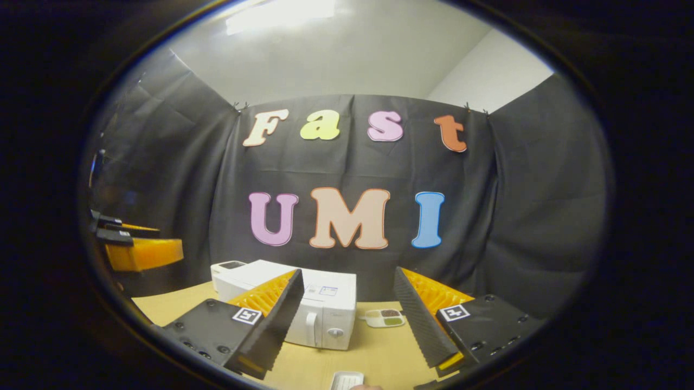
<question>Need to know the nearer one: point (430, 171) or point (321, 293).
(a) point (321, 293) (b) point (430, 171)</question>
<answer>a</answer>
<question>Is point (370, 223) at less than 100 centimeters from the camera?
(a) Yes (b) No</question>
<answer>a</answer>
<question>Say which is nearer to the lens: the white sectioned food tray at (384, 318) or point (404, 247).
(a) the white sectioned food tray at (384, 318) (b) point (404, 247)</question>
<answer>a</answer>
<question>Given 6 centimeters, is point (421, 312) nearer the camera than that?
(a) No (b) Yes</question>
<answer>a</answer>
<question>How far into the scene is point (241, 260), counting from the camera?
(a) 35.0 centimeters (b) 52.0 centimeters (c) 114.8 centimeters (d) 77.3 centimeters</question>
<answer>d</answer>
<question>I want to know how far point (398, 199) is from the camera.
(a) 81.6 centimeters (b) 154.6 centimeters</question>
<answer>a</answer>
